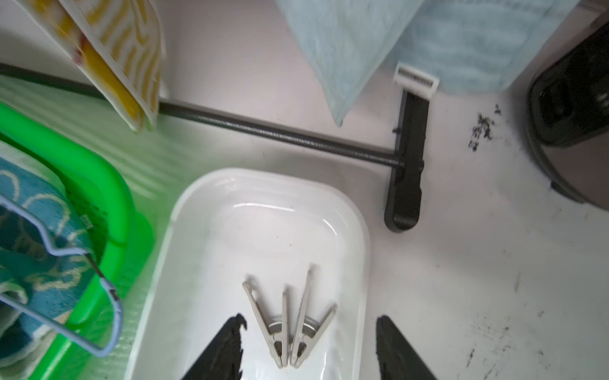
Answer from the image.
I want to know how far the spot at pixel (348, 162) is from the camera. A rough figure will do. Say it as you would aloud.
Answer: Two hundred eighty-two millimetres
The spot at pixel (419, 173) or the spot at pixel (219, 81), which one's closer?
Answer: The spot at pixel (419, 173)
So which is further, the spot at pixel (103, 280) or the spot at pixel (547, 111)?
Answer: The spot at pixel (547, 111)
